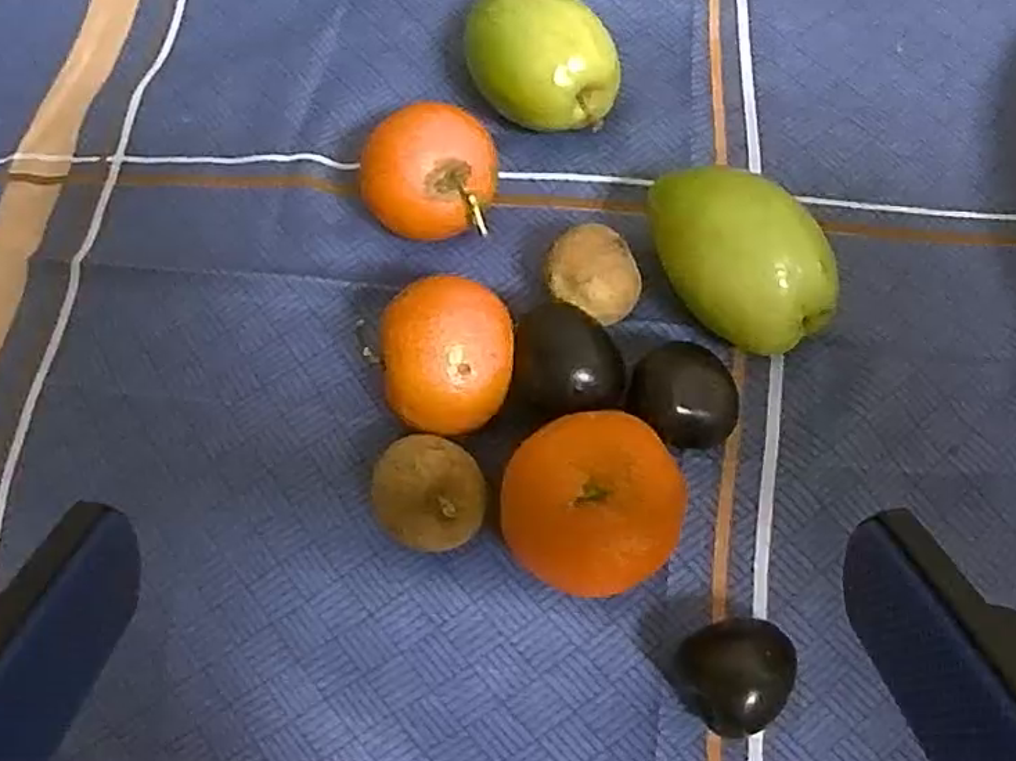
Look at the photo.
If the gripper drifted off the kiwi at (427, 487) and ended up over the orange at (595, 487), which way did it drift, left or right?
right

If the aim is to nudge the kiwi at (427, 487) so it ends up nearer the orange at (595, 487), should the gripper contact the kiwi at (427, 487) on its right or left side from the camera's perspective?
left

